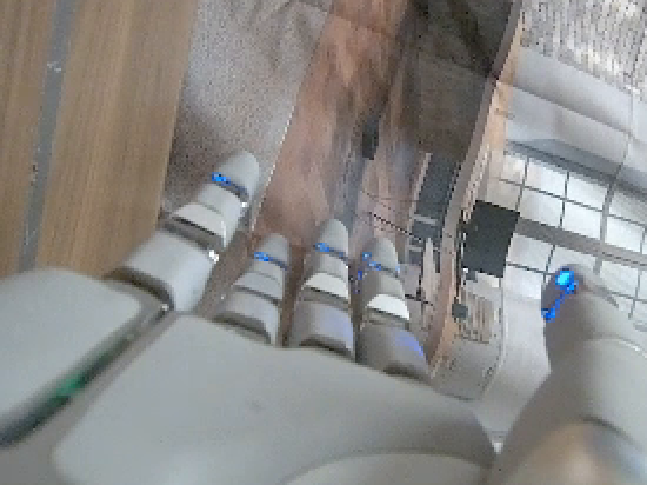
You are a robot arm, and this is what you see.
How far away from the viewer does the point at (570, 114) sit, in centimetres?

The point at (570, 114) sits about 55.4 cm away.

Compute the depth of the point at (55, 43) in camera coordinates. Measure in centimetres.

Looks like 25.8 cm.

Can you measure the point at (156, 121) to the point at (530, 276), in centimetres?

That's roughly 42.7 cm.

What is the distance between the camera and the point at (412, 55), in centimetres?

About 54.0 cm from the camera.

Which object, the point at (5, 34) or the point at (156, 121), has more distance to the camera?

The point at (156, 121) is more distant.

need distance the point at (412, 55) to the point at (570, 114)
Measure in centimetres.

Approximately 19.5 cm.

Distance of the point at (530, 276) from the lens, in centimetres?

It's 59.5 cm away.

